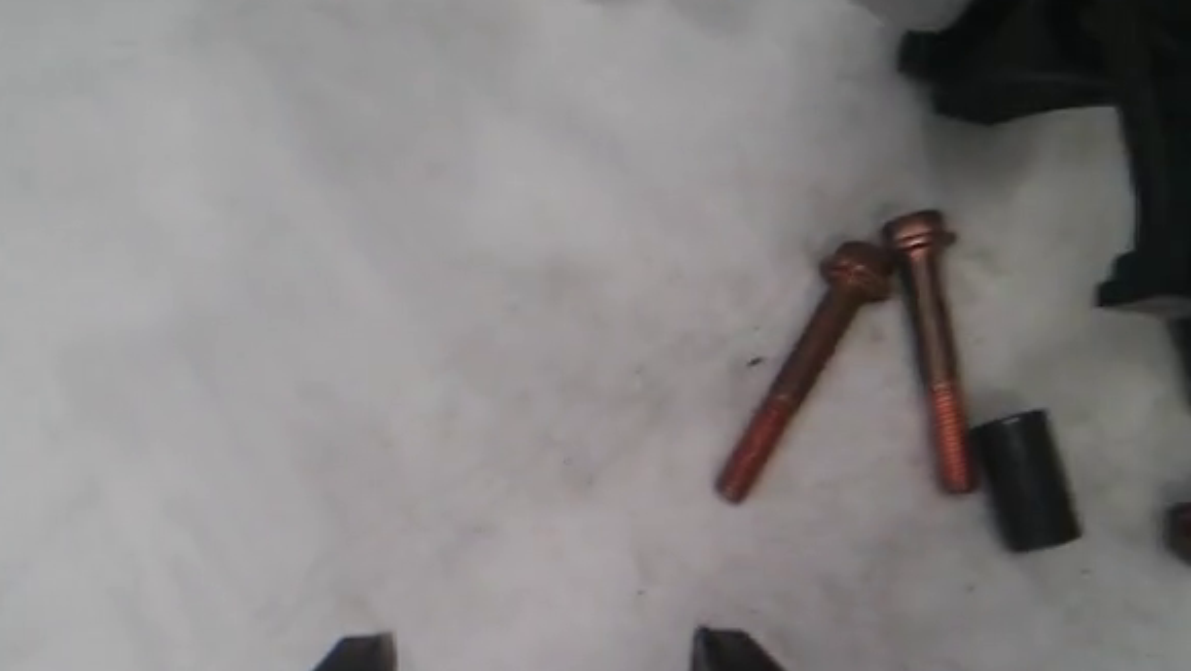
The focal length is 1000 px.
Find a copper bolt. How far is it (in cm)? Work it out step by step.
Position in the image: (854, 272)
Edges: (724, 467), (877, 248)
Size in pixels = sqrt((877 - 724)^2 + (467 - 248)^2) = 267 px
Physical size: about 7.0 cm
Distance = focal length * physical size / size in pixels = 1000 * 7.0 / 267 = 26.2 cm
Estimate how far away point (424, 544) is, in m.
0.264
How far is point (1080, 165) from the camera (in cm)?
28.6
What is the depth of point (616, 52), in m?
0.284
